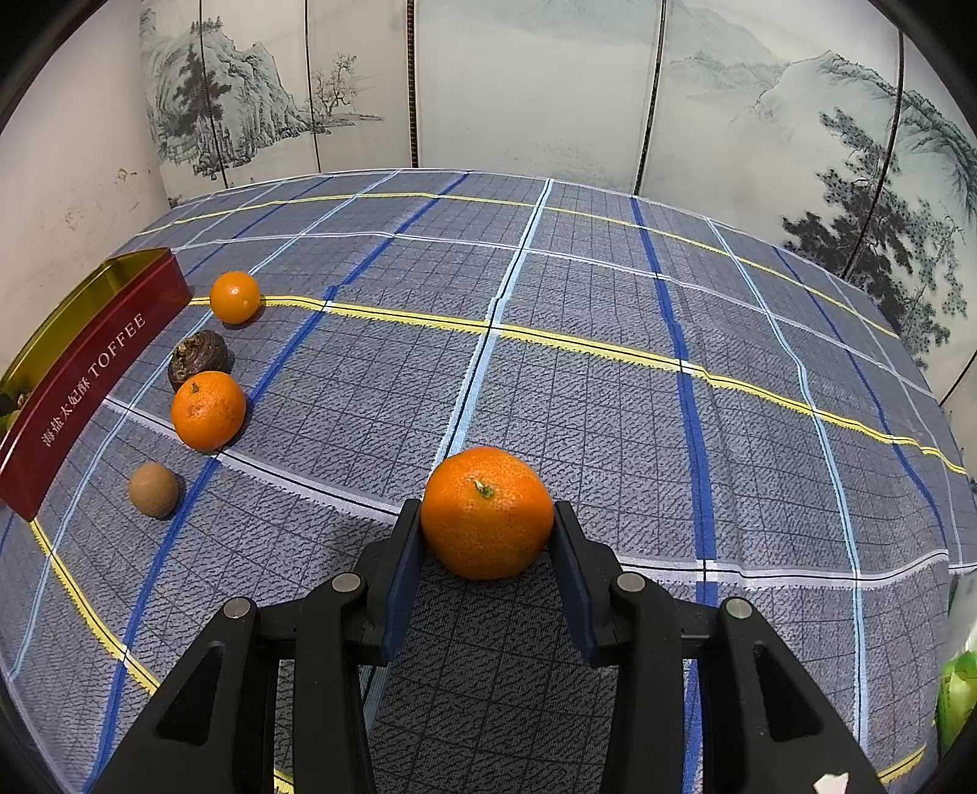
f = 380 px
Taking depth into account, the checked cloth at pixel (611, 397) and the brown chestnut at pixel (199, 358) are 20.8 centimeters apart.
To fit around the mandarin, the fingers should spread 4.0 centimeters.
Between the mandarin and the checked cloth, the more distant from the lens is the checked cloth.
